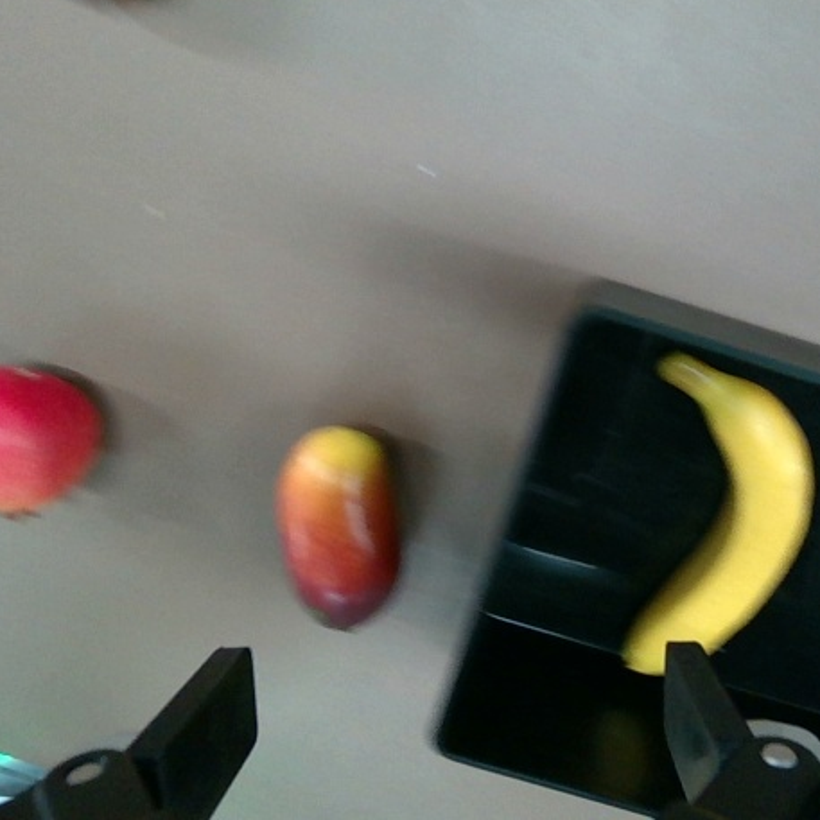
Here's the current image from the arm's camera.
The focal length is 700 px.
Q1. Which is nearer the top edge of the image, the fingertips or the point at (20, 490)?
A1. The point at (20, 490).

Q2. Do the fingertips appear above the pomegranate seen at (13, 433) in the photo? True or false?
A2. False.

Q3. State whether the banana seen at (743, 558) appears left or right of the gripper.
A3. Right.

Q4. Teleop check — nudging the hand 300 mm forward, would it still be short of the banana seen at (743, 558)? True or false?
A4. False.

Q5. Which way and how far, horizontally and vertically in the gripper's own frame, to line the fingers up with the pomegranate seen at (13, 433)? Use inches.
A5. Left: 9.5 in, up: 1.1 in.

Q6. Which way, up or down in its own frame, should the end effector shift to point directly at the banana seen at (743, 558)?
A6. Down.

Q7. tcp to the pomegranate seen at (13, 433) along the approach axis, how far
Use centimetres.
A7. About 18.9 cm.

